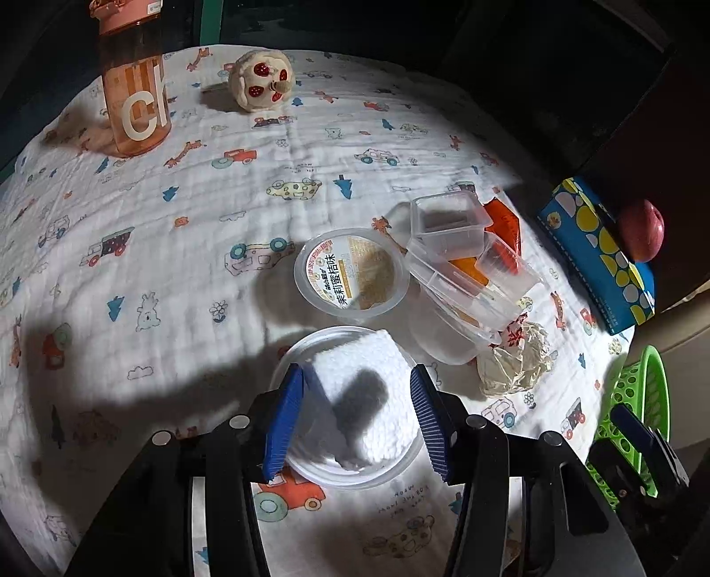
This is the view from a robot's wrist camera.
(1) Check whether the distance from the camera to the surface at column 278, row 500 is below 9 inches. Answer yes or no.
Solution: yes
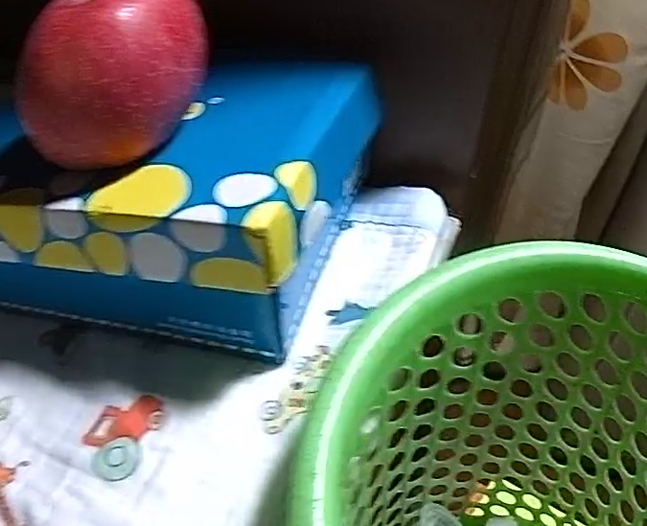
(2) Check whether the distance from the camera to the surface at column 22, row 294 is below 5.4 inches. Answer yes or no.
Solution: no
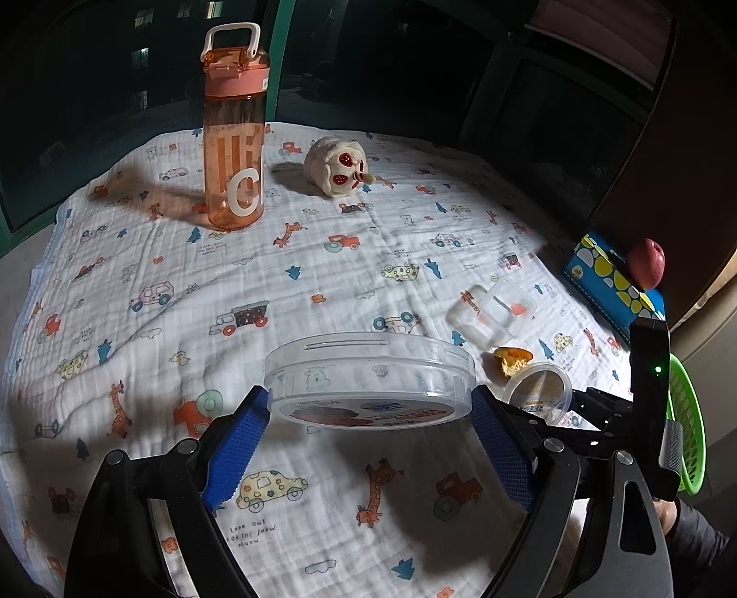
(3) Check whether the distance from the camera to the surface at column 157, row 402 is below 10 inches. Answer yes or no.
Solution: yes
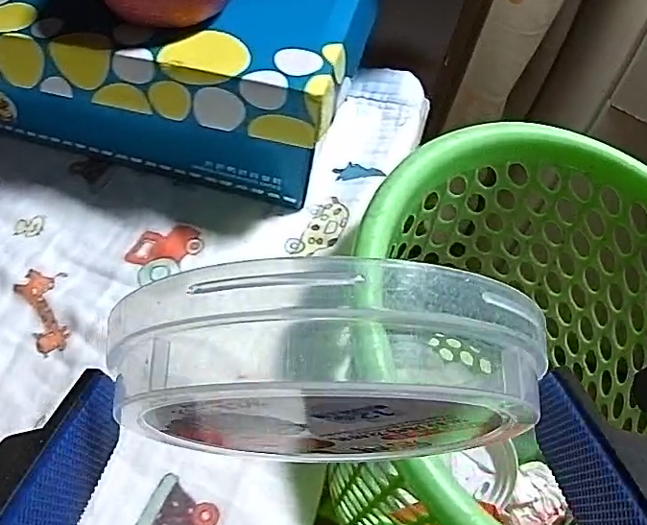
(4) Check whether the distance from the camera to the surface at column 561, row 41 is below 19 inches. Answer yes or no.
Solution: no
